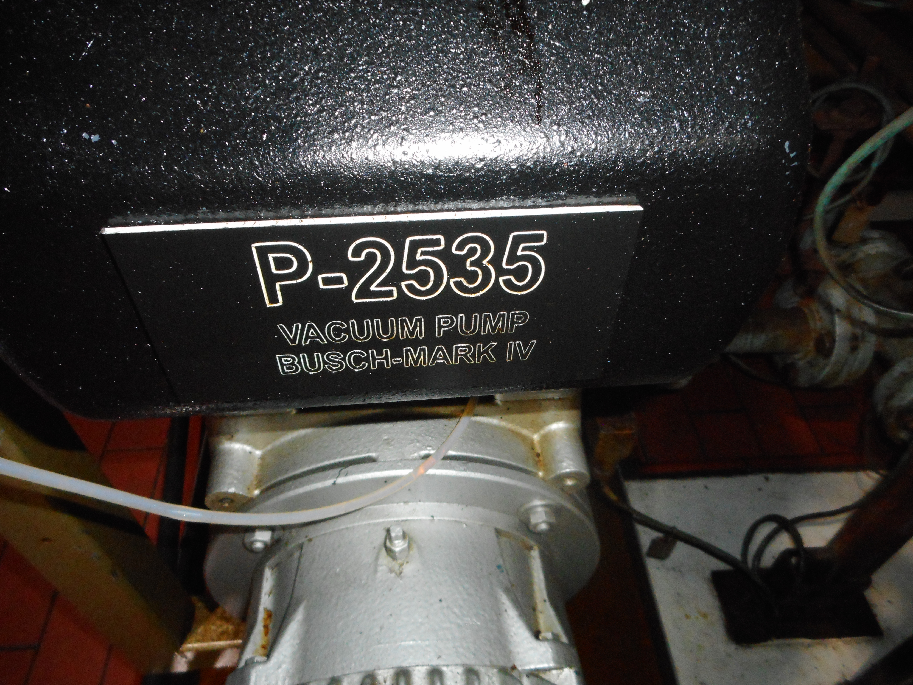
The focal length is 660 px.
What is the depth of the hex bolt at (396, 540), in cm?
39.7
